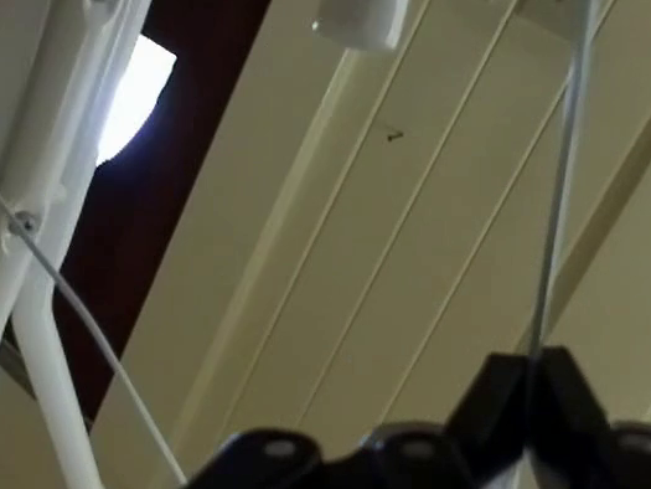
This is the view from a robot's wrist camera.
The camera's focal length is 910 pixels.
What's the range from the camera to point (469, 226)? No need to be exact. Answer: The depth of point (469, 226) is 35 in.
Compare the depth of the white coat rack at pixel (66, 101) and point (347, 85); which is closer to the camera? Answer: Of the two, the white coat rack at pixel (66, 101) and point (347, 85), the one nearest the camera is the white coat rack at pixel (66, 101).
Of the two, point (393, 211) and point (150, 67), which one is farther back? Answer: Comparing point (393, 211) with point (150, 67), the object at greater depth is point (150, 67).
Is distance camera to point (589, 271) smaller than 50 in? (Y/N) Answer: Y
Depth check: is point (87, 34) in front of point (239, 106) from the camera's point of view? (Y/N) Answer: Y
How distant is the white coat rack at pixel (66, 101) from point (469, 226)? No need to be exact. Answer: The distance separating point (469, 226) and the white coat rack at pixel (66, 101) is roughly 25 in.
distance point (393, 211) and point (239, 106)
No need to be exact. Answer: Measured point to point, point (393, 211) and point (239, 106) are 9 in apart.
How far does point (87, 34) sit from point (347, 85)? No need to be exact. Answer: The distance separating point (347, 85) and point (87, 34) is roughly 27 in.
